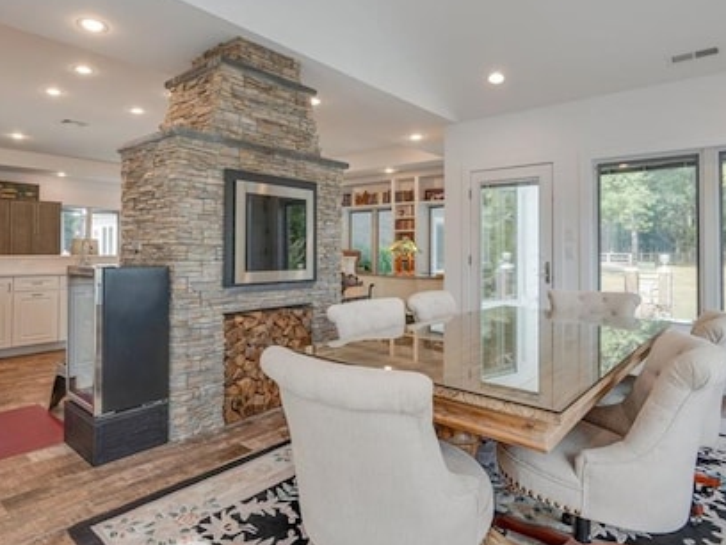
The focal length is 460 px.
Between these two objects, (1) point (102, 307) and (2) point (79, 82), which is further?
(2) point (79, 82)

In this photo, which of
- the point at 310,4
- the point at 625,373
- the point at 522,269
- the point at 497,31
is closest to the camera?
the point at 625,373

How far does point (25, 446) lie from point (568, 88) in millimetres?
5441

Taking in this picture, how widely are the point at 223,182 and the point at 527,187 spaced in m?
3.55

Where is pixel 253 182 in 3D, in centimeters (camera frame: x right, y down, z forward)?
(-83, -67, 328)

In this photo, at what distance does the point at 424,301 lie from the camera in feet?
10.8

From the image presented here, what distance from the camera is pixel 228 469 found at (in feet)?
8.48

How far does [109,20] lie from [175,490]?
2822 mm

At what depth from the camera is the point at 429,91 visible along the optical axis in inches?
192

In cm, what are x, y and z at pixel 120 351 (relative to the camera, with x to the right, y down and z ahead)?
(-149, 48, 265)

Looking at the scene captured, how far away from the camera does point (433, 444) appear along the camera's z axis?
1306 mm

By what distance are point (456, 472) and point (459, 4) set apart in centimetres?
369

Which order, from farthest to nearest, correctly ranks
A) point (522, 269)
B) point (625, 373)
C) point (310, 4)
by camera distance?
1. point (522, 269)
2. point (310, 4)
3. point (625, 373)

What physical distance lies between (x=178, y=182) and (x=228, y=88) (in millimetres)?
824

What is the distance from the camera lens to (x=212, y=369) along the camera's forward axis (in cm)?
312

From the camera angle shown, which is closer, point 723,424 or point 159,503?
point 159,503

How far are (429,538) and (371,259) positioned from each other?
7.66 metres

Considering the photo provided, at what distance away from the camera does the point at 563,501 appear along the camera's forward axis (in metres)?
1.71

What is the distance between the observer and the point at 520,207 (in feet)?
17.5

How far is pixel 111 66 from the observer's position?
3.85m

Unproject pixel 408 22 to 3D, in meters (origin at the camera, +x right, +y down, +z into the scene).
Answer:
(0.38, -2.26, 4.05)

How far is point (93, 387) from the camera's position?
8.64 ft

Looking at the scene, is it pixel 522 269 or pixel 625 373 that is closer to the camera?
pixel 625 373
